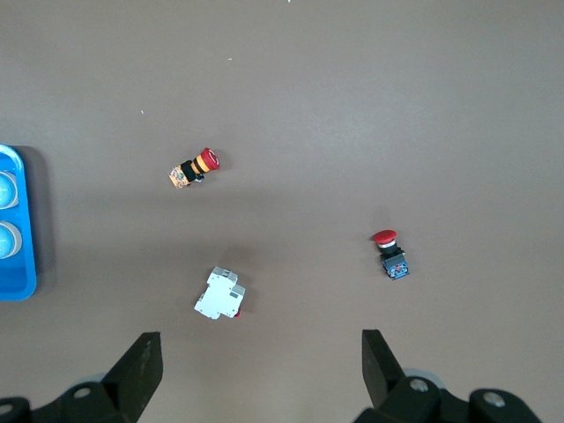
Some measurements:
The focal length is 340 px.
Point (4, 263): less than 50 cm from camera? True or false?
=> false
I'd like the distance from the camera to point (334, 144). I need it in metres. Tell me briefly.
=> From where the picture was taken, point (334, 144) is about 0.558 m away.
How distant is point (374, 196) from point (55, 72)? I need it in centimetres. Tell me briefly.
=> The Euclidean distance from point (55, 72) to point (374, 196) measures 55.9 cm.
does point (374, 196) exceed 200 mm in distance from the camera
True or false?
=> true
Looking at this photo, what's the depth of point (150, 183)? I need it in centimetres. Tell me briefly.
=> The estimated depth of point (150, 183) from the camera is 57.4 cm.
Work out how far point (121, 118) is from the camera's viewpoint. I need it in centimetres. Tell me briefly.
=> In this image, the depth of point (121, 118) is roughly 55.7 cm.
